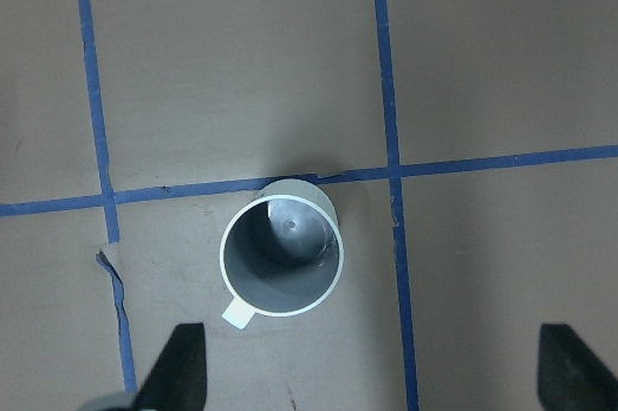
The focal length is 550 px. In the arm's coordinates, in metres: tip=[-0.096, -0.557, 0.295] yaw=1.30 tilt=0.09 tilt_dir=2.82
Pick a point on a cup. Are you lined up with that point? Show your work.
Cup: pixel (281, 247)
Spot straight below the gripper: (342, 199)
Offset right in the picture ≈ -0.051 m
Offset up in the picture ≈ -0.039 m
Picture right, in the arm's axes = (cos(yaw), sin(yaw)) = (cos(1.30), sin(1.30)) = (0.267, 0.964)
Picture up, in the arm's axes = (-sin(yaw), cos(yaw)) = (-0.964, 0.267)
Move = offset right * picture right + offset up * picture up = -0.051 * (0.267, 0.964) + (-0.039) * (-0.964, 0.267) = (0.024, -0.060) m
Goal = tip + move = (-0.096, -0.557) + (0.024, -0.060) = (-0.072, -0.617) m
Length of the move = sqrt(0.024^2 + (-0.060)^2) = 0.065 m
Lined up (within 0.02 m)? 0.065 >= 0.02, so no
